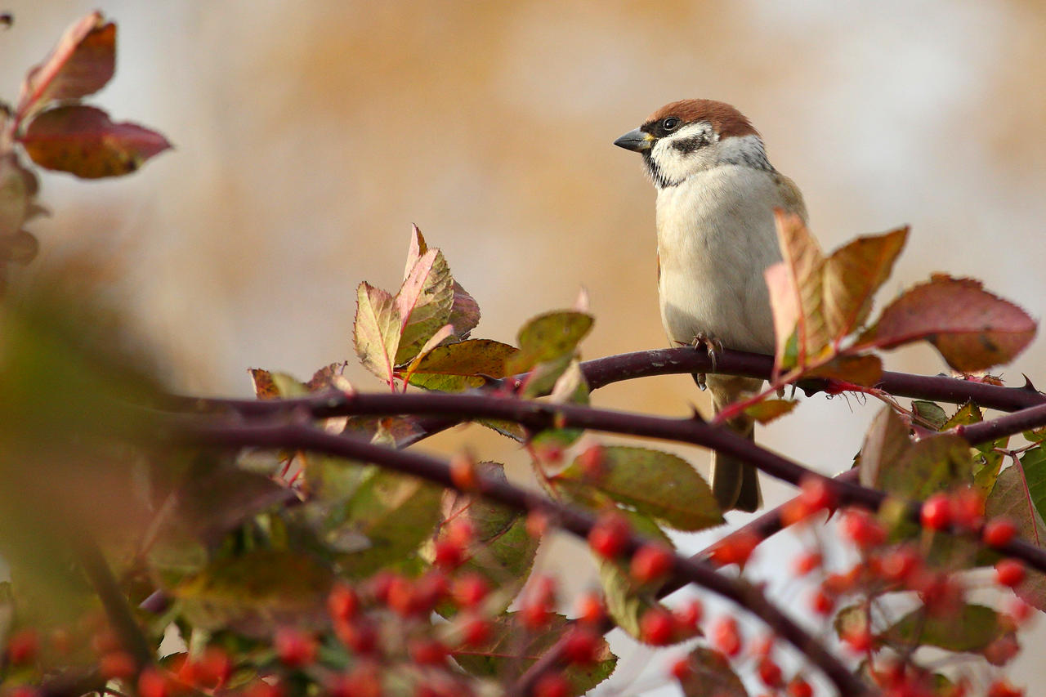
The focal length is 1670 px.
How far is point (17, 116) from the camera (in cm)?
25.4
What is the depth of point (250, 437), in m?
0.229
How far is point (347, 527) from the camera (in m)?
0.242
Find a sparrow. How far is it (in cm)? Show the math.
Location: (714, 250)
Edge pixels: (699, 100), (743, 507)
Apparent size = sqrt((743 - 699)^2 + (507 - 100)^2) = 409 px
Physical size ≈ 12.0 cm
Distance from the camera = focal length * physical size / apparent size = 1670 * 12.0 / 409 = 49.0 cm
